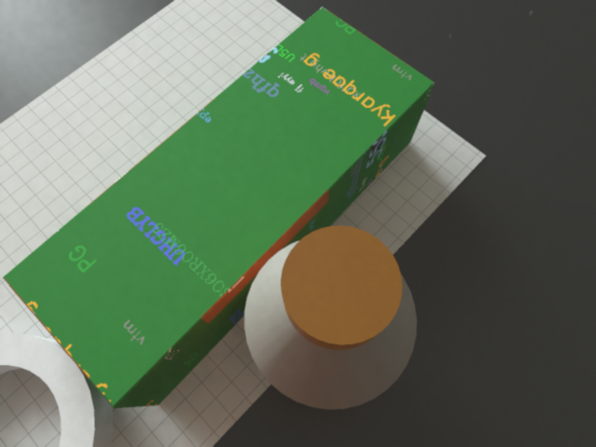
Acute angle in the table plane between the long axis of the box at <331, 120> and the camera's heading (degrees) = 45 deg
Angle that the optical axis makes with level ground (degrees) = 69 deg
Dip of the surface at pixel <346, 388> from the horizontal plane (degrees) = 62 deg
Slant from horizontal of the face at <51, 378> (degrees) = 0 deg
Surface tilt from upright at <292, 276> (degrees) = 90 deg
